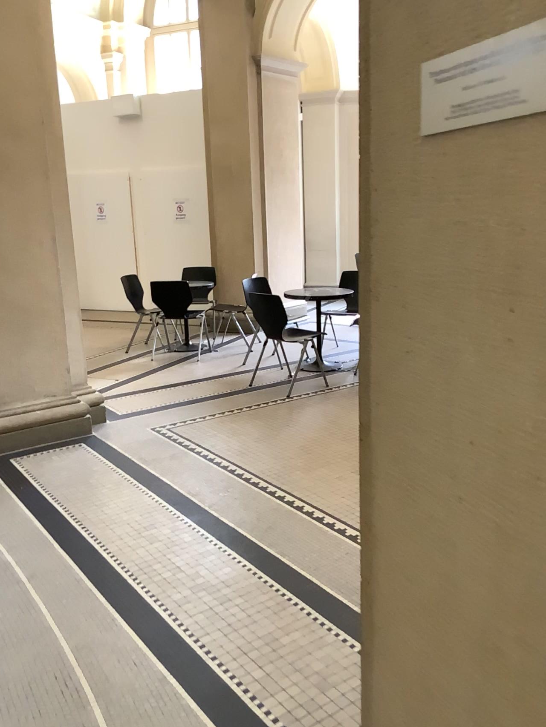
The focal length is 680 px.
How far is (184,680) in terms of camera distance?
2.16 meters

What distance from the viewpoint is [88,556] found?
297 centimetres

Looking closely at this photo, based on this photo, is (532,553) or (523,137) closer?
(523,137)

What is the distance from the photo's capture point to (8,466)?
4115mm

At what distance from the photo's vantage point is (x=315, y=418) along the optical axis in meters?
4.72

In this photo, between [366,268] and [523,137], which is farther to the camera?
[366,268]

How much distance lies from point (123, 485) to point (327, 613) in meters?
1.65

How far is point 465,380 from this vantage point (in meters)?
0.82

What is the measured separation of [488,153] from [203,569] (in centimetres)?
243

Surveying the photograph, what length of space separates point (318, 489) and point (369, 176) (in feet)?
8.86

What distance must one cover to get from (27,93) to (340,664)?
3.71 m

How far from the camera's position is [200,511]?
340cm

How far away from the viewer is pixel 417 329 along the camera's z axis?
91 cm

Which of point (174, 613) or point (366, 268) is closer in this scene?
point (366, 268)

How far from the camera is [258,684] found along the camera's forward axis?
7.01ft

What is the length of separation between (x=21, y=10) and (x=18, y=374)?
7.31 ft

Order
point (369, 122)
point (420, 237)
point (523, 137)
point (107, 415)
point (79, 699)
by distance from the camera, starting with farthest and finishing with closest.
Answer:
point (107, 415) → point (79, 699) → point (369, 122) → point (420, 237) → point (523, 137)

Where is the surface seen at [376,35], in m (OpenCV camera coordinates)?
(0.15, -0.48, 0.98)

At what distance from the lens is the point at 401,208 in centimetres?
92

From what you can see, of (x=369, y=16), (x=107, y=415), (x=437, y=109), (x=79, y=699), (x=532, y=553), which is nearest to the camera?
(x=532, y=553)

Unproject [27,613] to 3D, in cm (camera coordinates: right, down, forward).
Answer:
(-92, 94, 257)

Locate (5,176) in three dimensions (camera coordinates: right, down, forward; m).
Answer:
(-1.64, -1.15, 4.17)

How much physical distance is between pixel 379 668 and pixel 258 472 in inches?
107
